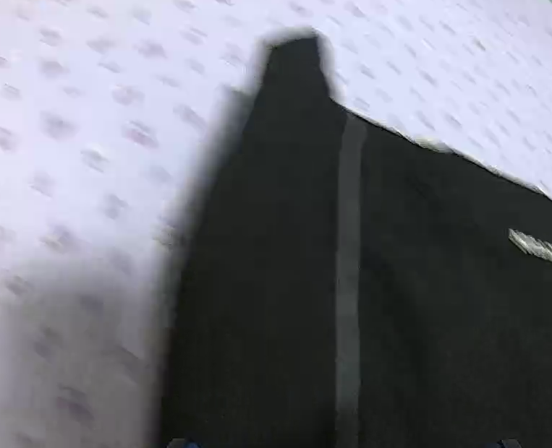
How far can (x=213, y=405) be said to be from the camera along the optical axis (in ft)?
0.796

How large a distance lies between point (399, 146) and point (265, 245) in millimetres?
154

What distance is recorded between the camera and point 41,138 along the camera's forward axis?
282 mm

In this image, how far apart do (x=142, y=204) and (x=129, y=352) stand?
9.7 centimetres

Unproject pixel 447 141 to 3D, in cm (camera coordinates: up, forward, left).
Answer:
(8.8, 41.7, -16.5)

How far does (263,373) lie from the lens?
0.252 metres

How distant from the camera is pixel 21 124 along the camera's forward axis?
0.917 ft

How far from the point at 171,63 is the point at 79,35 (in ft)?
0.281

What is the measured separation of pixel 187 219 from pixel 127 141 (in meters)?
0.074

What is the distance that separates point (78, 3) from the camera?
0.332 metres

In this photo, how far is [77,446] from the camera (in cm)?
21.8

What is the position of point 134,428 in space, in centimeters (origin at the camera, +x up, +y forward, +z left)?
(-11.4, 23.4, 8.8)

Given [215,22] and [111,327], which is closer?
[111,327]

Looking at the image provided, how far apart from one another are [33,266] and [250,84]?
216 mm

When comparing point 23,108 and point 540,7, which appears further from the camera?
point 540,7

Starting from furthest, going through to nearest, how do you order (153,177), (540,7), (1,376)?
(540,7) > (153,177) > (1,376)

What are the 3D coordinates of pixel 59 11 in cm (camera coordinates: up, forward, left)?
(19.1, 32.3, 19.1)

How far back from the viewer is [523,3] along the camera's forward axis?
22.86 inches

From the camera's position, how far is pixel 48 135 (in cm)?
28.5

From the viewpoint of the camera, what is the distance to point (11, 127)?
276mm

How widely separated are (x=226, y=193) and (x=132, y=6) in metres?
0.204

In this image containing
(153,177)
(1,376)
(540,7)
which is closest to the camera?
(1,376)
